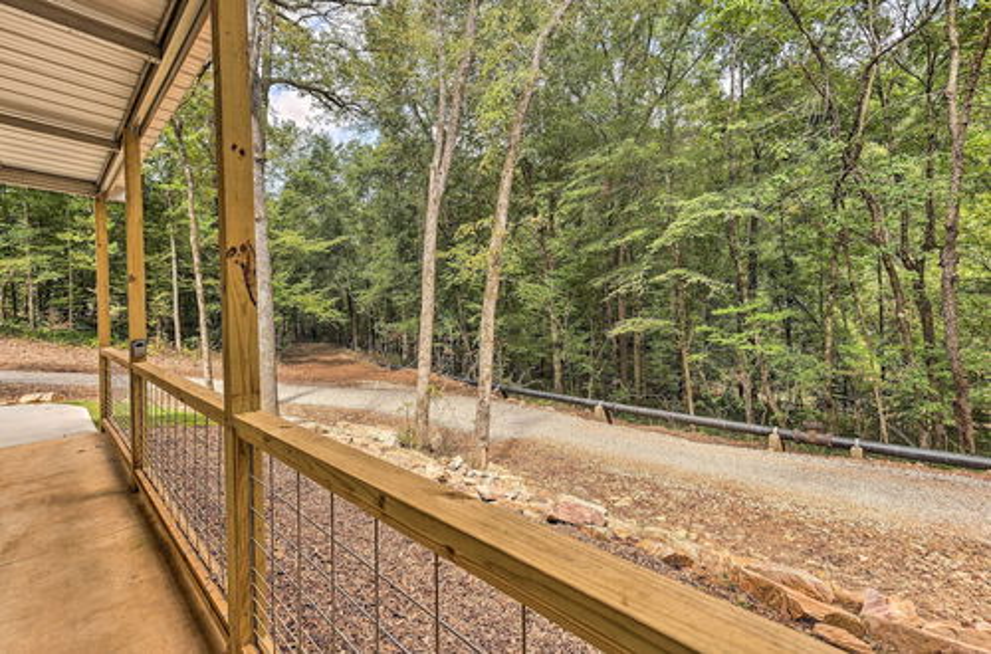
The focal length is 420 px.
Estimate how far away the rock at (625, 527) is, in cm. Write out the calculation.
Opposite edges: (607, 523), (639, 536)
Physical span: about 33.7 cm
Span in pixels = sqrt((639 - 607)^2 + (536 - 523)^2) = 35 px
Depth = focal length * physical span / span in pixels = 420 * 33.7 / 35 = 404.4 cm
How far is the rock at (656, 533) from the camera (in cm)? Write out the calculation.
Opposite edges: (641, 531), (670, 534)
Physical span: about 27.5 cm
Span in pixels = sqrt((670 - 641)^2 + (534 - 531)^2) = 29 px
Depth = focal length * physical span / span in pixels = 420 * 27.5 / 29 = 398.3 cm
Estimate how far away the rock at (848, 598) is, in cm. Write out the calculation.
Opposite edges: (832, 594), (863, 601)
Physical span: about 23.3 cm
Span in pixels = sqrt((863 - 832)^2 + (601 - 594)^2) = 32 px
Depth = focal length * physical span / span in pixels = 420 * 23.3 / 32 = 305.8 cm
